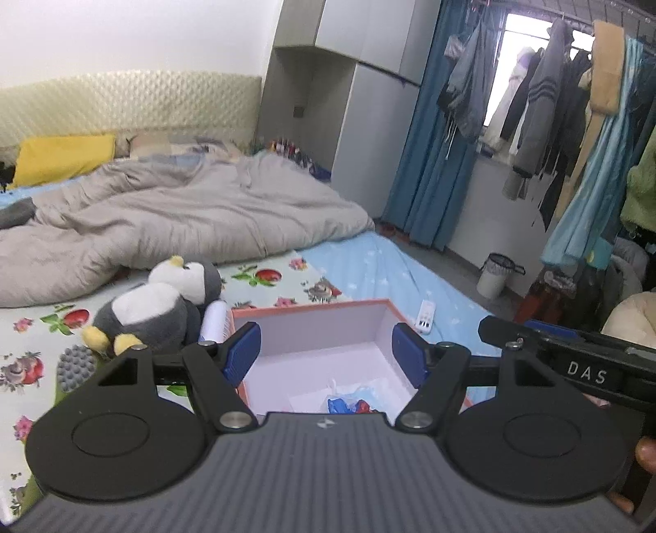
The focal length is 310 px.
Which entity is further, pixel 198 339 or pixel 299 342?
pixel 299 342

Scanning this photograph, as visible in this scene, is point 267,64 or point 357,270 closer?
point 357,270

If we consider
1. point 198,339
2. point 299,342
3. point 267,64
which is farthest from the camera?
point 267,64

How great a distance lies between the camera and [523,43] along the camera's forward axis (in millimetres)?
1357

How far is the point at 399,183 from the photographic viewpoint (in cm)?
252.4

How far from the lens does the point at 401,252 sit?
105.9cm

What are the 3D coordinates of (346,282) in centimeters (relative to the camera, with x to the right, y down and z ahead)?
(5.3, 6.5, 83.5)

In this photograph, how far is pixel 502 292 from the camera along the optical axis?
2.075m

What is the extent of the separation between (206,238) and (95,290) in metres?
0.315

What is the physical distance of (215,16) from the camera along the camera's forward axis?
1.418 m

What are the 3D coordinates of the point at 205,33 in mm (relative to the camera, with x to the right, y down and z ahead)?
(-775, -1436, 1450)

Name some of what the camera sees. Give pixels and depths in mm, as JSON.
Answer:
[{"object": "green massage brush", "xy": [74, 369], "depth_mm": 352}, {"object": "grey duvet", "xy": [164, 217], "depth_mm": 755}, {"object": "pink-rimmed box", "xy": [312, 312], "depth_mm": 539}, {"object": "white spray can", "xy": [213, 324], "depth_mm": 535}, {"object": "bin", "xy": [494, 275], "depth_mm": 1946}]

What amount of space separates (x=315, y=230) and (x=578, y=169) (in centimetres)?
106.0

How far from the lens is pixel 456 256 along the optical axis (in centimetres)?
243.7

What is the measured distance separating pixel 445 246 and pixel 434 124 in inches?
40.30

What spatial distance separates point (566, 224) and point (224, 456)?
1373mm

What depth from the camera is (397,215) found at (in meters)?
2.636

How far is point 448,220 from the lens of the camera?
92.24 inches
